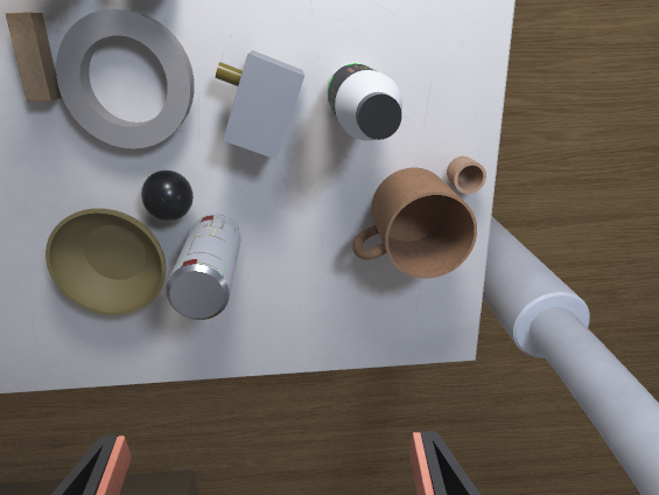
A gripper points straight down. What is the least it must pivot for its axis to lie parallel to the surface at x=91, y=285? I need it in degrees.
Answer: ~47°
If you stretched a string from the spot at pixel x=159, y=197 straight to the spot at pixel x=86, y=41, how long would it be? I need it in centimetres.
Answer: ~14.3cm
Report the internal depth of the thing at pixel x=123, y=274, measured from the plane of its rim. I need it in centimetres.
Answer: ~3.0cm
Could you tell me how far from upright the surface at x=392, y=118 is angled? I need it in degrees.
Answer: ~90°
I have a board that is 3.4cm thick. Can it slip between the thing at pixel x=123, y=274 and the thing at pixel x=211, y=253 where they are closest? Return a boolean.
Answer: False
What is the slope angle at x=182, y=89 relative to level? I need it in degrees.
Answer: ~0°
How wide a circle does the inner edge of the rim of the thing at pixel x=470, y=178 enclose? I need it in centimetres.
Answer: ~2.5cm
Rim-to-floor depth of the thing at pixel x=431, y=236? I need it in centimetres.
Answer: ~8.5cm
